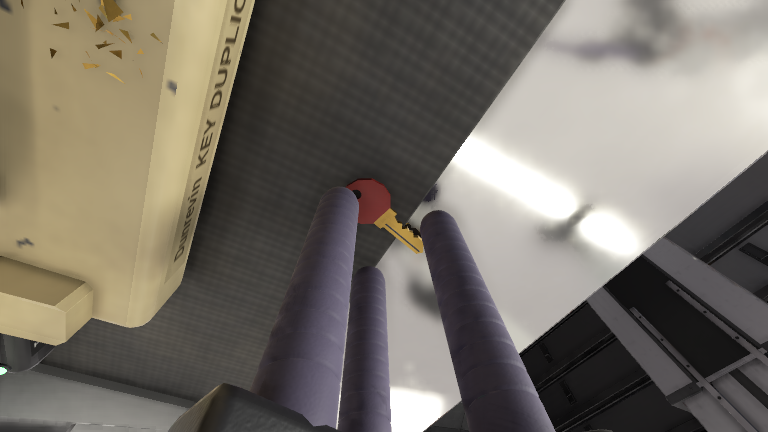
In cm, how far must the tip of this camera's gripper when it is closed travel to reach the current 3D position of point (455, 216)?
4.1

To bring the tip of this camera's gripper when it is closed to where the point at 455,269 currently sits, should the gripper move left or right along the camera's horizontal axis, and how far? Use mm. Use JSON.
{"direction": "right", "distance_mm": 24}

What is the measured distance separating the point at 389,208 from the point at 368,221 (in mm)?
13

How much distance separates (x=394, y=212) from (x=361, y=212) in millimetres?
17

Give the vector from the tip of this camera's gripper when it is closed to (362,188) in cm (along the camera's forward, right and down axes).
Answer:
(-0.4, -0.9, -2.1)

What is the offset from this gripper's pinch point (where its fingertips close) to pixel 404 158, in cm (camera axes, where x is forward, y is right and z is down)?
(-0.9, 1.0, -3.4)

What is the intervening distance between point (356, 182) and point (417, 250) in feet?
0.167

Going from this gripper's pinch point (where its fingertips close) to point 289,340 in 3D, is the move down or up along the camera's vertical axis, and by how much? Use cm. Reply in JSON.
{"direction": "down", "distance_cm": 1.7}

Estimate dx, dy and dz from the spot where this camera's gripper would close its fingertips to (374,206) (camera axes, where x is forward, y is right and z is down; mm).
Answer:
(1, -4, -12)

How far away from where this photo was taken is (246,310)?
0.591 feet

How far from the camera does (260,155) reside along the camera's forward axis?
5.13 inches

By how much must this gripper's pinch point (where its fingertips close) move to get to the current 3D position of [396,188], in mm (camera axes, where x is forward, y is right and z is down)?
(-1, 7, -21)

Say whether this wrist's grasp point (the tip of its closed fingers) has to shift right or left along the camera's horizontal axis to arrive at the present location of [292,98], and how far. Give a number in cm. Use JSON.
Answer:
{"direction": "left", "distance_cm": 3.7}

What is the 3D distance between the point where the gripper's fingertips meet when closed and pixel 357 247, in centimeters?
2.3

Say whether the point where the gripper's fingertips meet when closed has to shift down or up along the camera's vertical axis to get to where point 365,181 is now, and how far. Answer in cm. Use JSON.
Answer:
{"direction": "up", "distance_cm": 2.4}

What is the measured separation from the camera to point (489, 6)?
10.4cm

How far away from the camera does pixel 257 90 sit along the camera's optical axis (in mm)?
117

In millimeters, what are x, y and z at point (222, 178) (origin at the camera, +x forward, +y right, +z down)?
(136, -77, -18)

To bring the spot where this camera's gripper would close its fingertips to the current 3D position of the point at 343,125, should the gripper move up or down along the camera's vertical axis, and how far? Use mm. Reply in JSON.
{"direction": "up", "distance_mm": 47}

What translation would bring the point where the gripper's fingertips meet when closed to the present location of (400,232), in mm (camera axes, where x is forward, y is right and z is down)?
(9, 10, 1)
